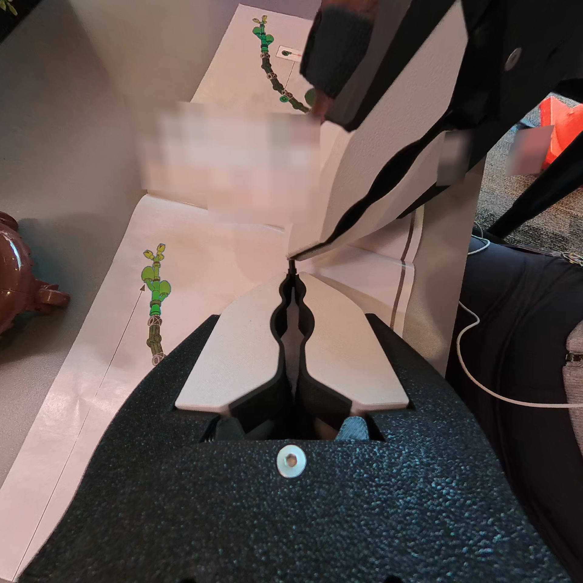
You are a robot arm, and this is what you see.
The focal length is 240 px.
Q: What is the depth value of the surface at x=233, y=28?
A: Roughly 8 inches from the viewpoint.
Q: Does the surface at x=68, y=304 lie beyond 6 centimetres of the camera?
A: Yes.
